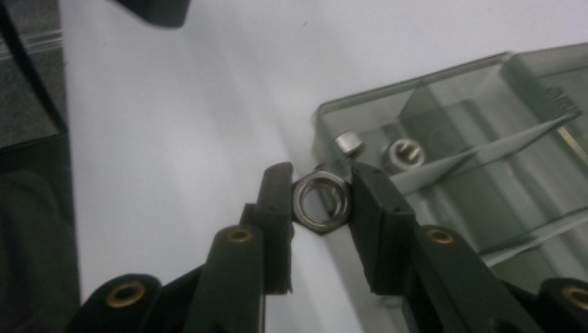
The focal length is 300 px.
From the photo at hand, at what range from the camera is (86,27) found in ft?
0.717

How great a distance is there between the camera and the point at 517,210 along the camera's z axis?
179 mm

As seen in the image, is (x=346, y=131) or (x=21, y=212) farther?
(x=21, y=212)

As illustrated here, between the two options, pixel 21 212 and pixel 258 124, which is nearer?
pixel 258 124

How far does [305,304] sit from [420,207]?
86 millimetres

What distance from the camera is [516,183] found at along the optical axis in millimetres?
186

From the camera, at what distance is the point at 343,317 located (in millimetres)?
150

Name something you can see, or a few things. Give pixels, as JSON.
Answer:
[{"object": "silver hex nut", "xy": [319, 201]}]

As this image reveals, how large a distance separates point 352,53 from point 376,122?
68mm

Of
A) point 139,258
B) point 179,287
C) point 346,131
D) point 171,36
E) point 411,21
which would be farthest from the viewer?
point 411,21

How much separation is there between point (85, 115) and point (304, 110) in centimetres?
14.0

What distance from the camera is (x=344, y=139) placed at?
167 millimetres

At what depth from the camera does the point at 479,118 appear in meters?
0.205

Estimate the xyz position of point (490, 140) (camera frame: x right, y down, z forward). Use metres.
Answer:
(0.131, -0.018, 0.198)

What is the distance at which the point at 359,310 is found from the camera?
15.2 cm

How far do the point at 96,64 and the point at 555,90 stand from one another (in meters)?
0.309

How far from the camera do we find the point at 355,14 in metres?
0.243

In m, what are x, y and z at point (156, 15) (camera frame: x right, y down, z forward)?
(-0.043, -0.047, 0.093)
